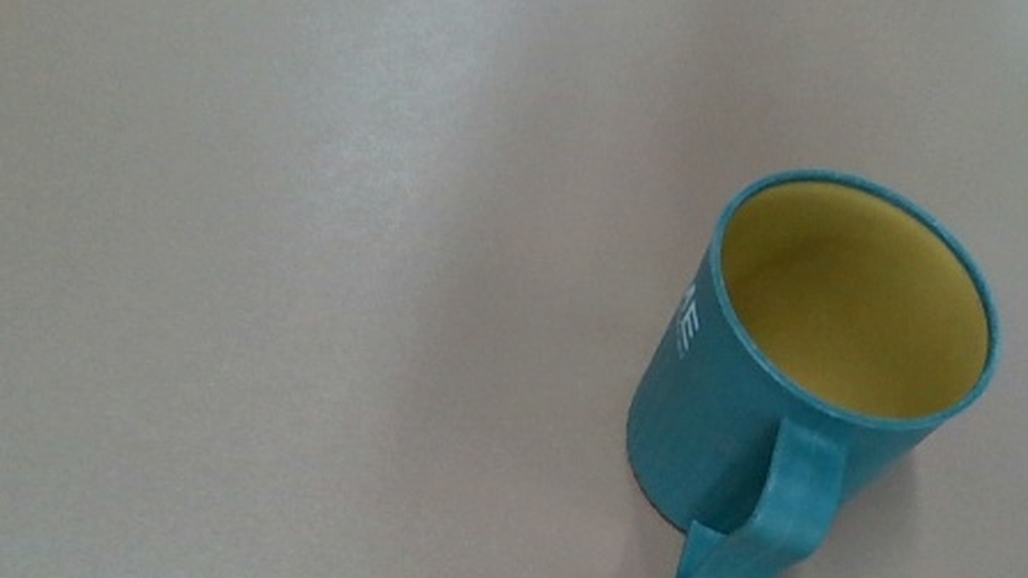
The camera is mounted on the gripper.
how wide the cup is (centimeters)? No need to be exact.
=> 7 cm.
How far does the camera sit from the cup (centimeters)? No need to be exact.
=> 29 cm.
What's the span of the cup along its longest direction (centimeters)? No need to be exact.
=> 12 cm.
